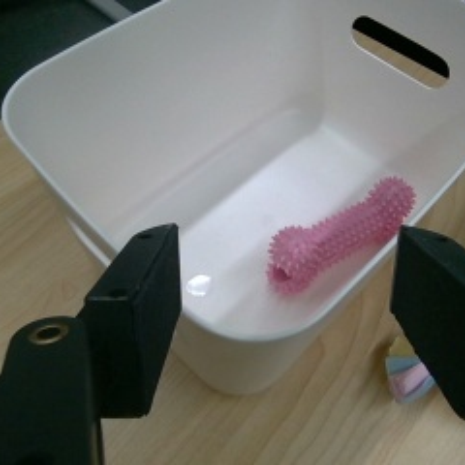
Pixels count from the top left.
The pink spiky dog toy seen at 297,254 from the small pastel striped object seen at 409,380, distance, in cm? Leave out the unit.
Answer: 10
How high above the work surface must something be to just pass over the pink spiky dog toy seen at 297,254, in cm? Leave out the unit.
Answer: 6
